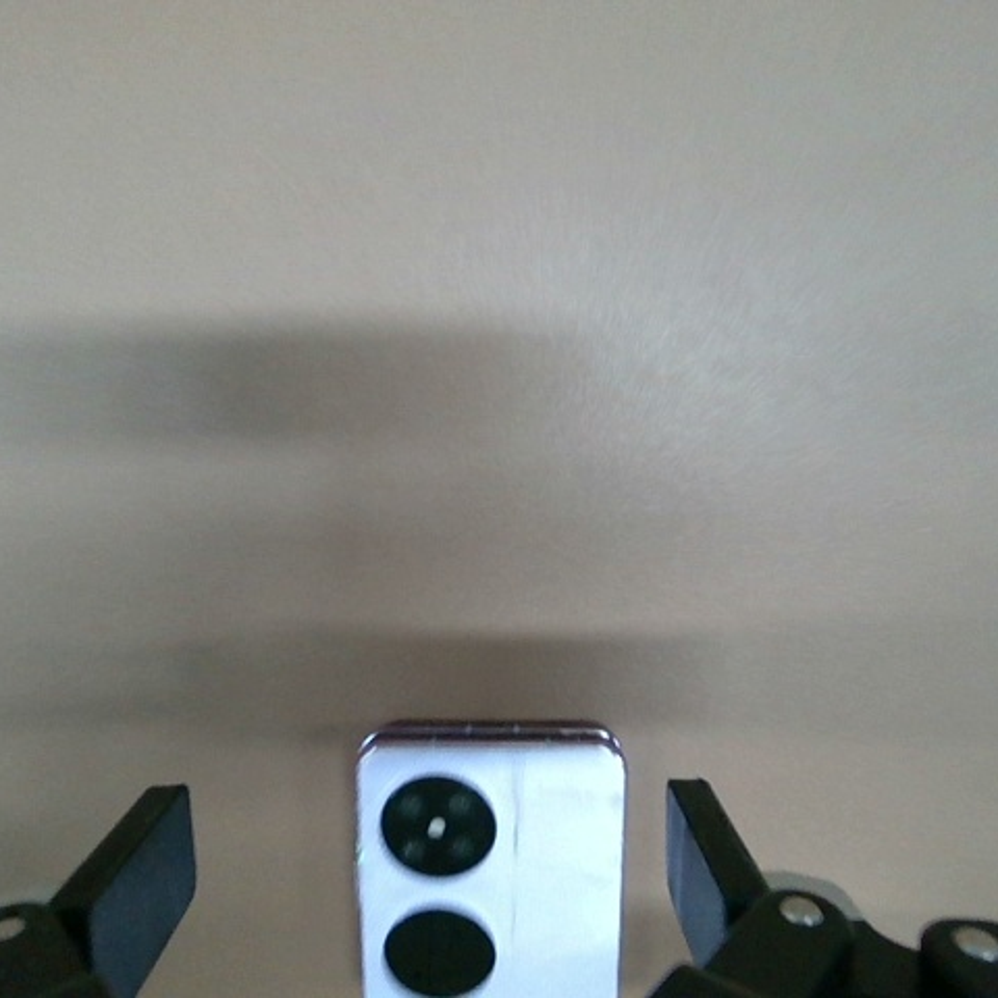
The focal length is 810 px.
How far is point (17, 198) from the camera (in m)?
0.209
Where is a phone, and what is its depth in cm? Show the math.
Position in the image: (489, 820)
Opposite edges: (358, 859), (622, 859)
Size in pixels = 622 - 358 = 264 px
Physical size ≈ 7.4 cm
Distance = focal length * physical size / size in pixels = 810 * 7.4 / 264 = 22.7 cm
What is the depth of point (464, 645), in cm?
22.9
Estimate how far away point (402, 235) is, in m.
0.210
